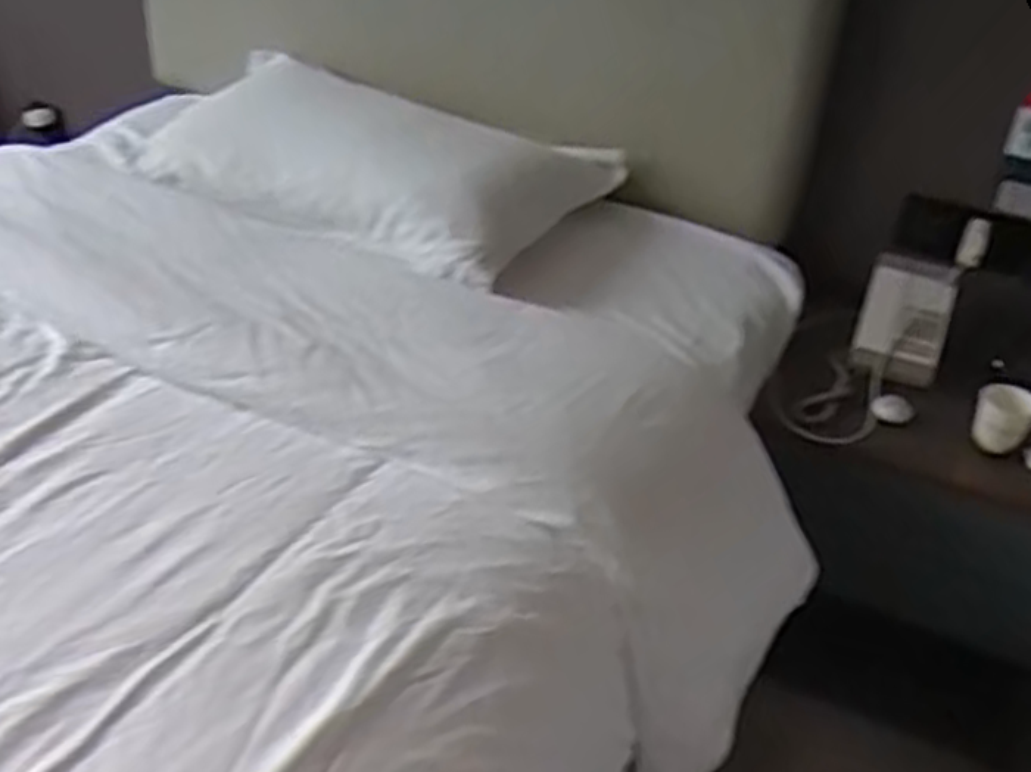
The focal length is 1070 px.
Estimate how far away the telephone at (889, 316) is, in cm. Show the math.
Edges: (918, 259), (889, 379)
Actual size parallel to the image plane ~ 19.5 cm
Apparent size = sqrt((918 - 889)**2 + (379 - 259)**2) = 123 px
Distance = focal length * actual size / apparent size = 1070 * 19.5 / 123 = 169.6 cm
